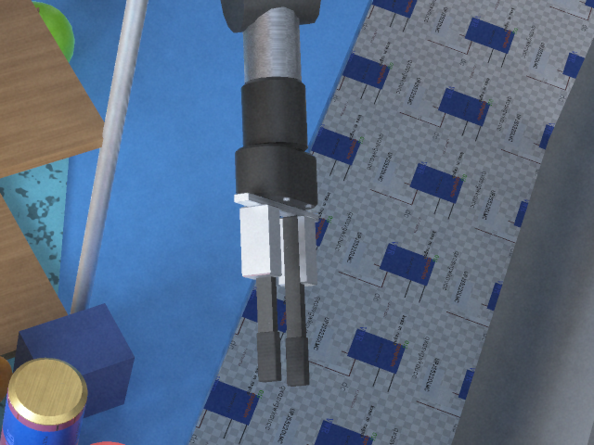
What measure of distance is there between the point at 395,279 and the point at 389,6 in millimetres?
491

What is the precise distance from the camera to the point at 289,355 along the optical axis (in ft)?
5.106

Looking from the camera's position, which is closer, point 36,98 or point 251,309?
point 36,98

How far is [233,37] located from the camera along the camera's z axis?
6.020 feet

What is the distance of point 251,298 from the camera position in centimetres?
276.9

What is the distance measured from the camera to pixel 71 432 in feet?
4.723

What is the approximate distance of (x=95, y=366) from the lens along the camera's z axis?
5.020 feet

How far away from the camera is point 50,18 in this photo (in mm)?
1729

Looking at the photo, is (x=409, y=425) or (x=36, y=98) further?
(x=409, y=425)

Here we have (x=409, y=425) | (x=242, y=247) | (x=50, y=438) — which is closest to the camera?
(x=50, y=438)

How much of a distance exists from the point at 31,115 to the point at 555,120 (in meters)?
1.717

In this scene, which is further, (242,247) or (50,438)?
(242,247)

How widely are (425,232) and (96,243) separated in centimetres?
140.8

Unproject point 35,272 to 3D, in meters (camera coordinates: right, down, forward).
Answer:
(-0.200, 0.038, 1.636)

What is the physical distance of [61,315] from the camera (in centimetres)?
161.7

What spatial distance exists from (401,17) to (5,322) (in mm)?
1605

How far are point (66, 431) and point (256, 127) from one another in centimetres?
26.9

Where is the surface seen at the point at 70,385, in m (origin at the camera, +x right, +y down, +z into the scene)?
(-0.152, 0.109, 1.435)

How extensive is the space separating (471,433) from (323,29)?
714mm

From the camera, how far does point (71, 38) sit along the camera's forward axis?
68.56 inches

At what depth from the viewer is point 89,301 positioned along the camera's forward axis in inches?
62.09

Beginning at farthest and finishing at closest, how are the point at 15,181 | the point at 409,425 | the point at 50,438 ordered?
the point at 409,425
the point at 15,181
the point at 50,438

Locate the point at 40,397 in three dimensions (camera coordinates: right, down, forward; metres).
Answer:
(-0.171, 0.116, 1.425)
